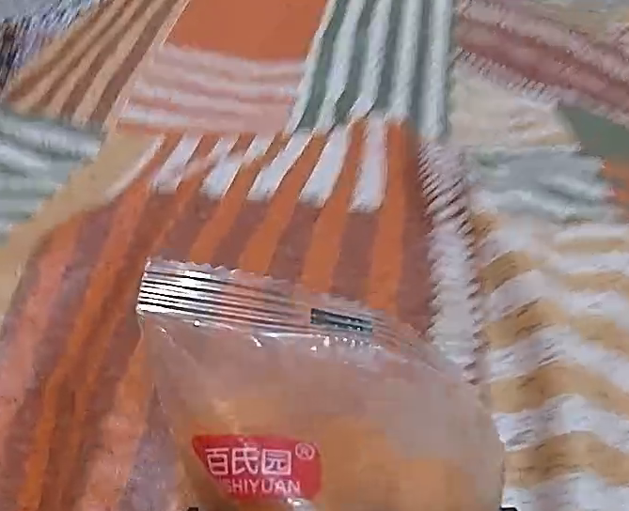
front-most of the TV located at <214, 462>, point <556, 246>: Not in frame.
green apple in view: No.
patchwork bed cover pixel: <262, 50>
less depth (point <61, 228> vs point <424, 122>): Point <61, 228>.
